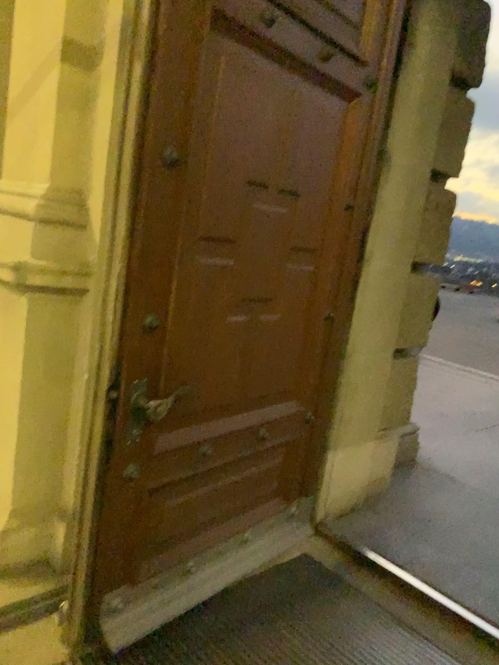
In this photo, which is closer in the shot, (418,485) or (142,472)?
(142,472)

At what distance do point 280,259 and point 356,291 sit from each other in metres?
0.66

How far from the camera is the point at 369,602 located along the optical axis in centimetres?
247

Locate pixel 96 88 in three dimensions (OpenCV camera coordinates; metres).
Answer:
(-0.61, -0.95, 2.21)

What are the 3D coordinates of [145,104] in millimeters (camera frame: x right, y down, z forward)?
(-300, -644, 1604)

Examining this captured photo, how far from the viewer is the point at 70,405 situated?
2.43m

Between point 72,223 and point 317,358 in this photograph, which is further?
point 317,358

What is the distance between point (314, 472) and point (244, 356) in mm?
990

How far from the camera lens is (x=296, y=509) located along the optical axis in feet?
9.32

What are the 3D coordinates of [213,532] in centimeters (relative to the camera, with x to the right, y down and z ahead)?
(-15, 88, 234)

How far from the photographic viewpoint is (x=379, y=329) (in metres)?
2.98

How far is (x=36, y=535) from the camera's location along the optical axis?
2.41m

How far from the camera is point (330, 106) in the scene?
2266 mm

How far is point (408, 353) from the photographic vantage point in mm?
3426

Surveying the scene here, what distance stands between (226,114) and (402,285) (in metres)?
1.62

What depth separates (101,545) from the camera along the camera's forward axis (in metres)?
1.87

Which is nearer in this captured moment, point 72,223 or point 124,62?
point 124,62

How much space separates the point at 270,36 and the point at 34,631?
2.30m

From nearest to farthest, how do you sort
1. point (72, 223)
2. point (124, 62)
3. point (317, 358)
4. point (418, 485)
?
point (124, 62) → point (72, 223) → point (317, 358) → point (418, 485)

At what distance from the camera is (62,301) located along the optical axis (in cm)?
228

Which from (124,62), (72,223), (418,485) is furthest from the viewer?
(418,485)

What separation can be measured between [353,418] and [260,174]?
1.56 metres

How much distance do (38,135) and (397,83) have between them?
1.65 m
